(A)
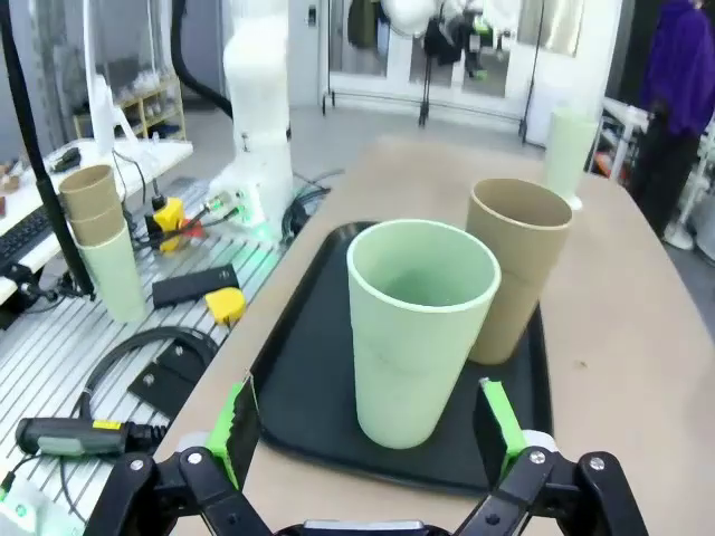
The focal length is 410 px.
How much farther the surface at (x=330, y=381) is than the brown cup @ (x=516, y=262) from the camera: 5.9 centimetres.
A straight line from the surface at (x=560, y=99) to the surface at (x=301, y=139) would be 258.3 centimetres long.
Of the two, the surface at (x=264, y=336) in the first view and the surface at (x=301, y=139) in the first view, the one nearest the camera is the surface at (x=264, y=336) in the first view.
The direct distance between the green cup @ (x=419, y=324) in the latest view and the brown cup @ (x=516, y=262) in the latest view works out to 12.8 centimetres.
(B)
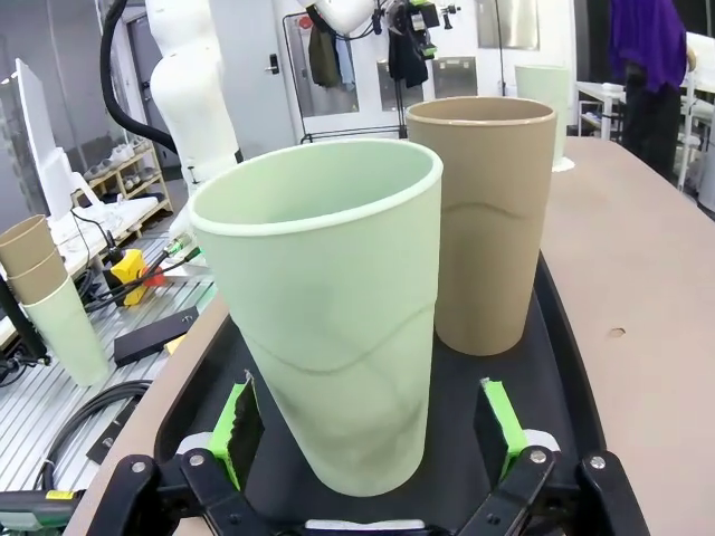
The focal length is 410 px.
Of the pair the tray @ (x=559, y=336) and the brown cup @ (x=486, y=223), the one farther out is the tray.
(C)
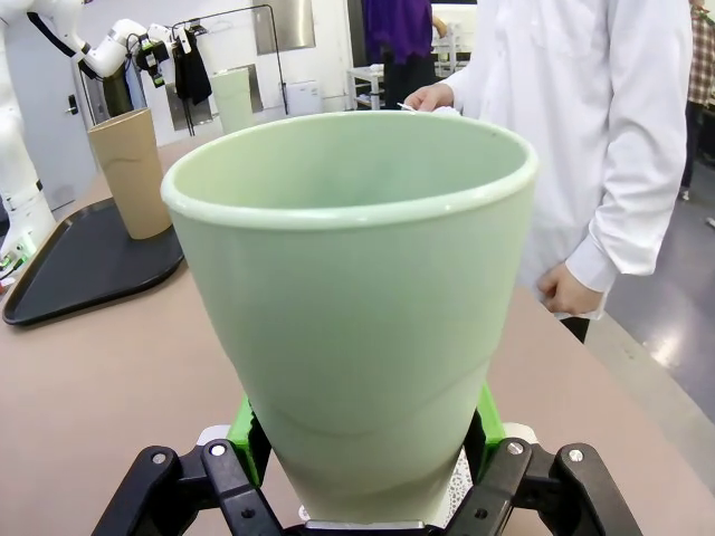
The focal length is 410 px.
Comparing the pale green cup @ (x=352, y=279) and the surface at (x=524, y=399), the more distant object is the surface at (x=524, y=399).
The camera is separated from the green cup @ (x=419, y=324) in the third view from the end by 19.9 centimetres.
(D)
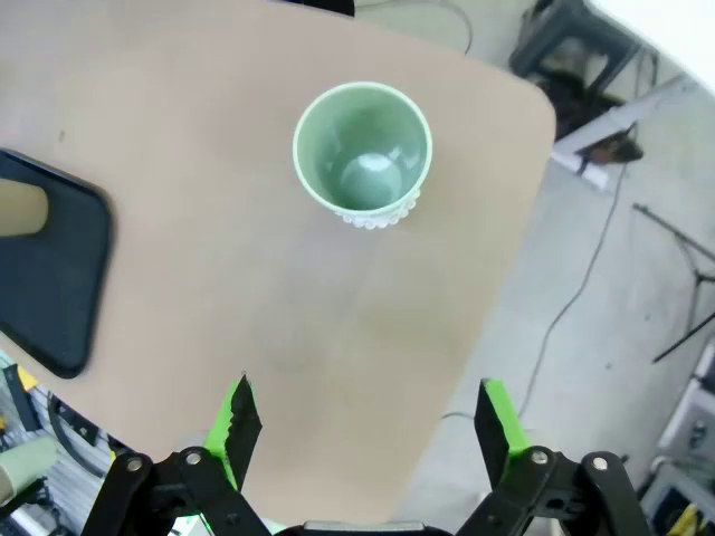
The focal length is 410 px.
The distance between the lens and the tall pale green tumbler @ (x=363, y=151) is 37.9 centimetres.
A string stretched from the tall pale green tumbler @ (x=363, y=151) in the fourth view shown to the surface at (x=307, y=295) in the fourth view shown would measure 15.5 centimetres.
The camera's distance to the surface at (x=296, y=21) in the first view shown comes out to 334.7 centimetres.
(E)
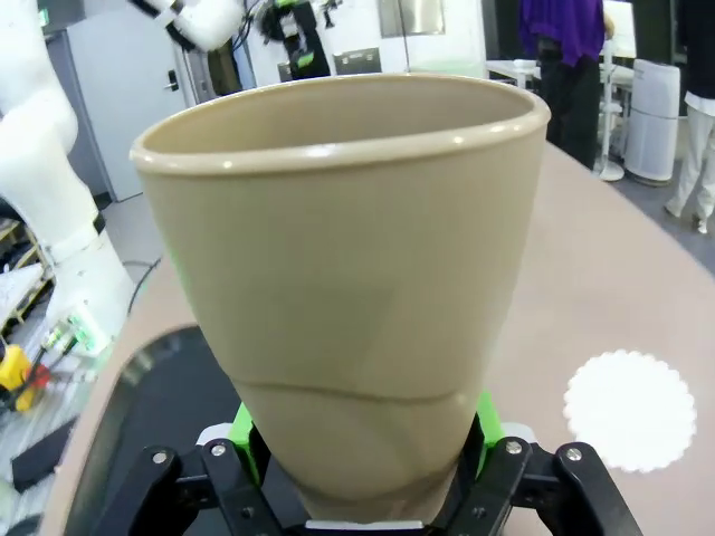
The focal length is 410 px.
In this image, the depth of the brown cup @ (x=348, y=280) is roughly 5.8 centimetres.
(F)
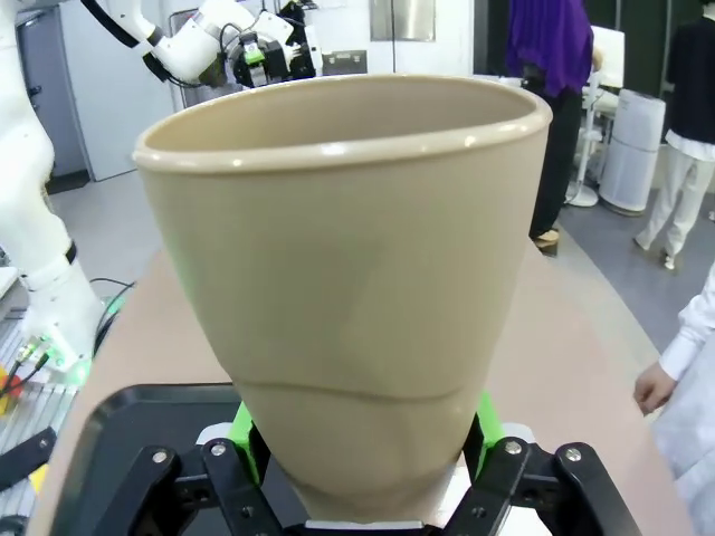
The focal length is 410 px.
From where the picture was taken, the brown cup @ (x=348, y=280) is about 5.7 centimetres away.
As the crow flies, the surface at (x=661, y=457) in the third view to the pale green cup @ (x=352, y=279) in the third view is 23.8 centimetres.
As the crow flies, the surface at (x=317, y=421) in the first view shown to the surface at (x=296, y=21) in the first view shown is 405.1 centimetres.
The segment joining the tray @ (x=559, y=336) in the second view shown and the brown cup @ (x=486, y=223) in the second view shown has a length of 11.0 centimetres.
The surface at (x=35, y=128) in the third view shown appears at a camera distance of 288.1 centimetres.
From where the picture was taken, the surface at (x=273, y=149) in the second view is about 393.1 centimetres away.
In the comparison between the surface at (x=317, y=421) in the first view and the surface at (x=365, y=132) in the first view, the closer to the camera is the surface at (x=317, y=421) in the first view.
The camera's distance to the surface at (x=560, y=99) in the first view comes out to 346.5 centimetres.
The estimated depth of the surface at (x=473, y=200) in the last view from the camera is 5.4 centimetres.
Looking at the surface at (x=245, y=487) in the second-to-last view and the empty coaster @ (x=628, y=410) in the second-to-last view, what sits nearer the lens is the surface at (x=245, y=487) in the second-to-last view.
